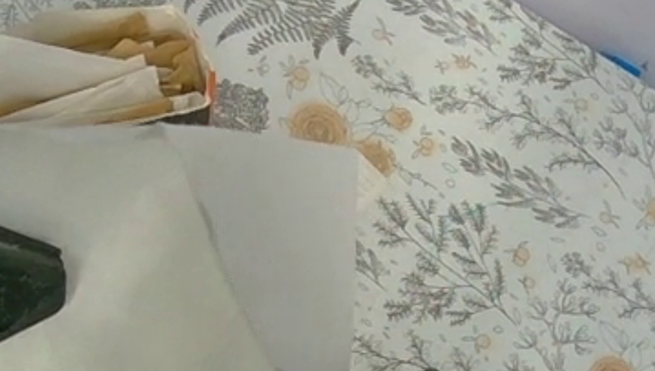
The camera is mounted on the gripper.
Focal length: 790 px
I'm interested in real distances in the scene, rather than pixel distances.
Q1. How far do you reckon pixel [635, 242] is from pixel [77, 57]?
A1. about 394 mm

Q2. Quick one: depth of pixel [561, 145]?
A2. about 574 mm

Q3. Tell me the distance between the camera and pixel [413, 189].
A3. about 538 mm

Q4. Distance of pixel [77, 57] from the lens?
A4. about 369 mm

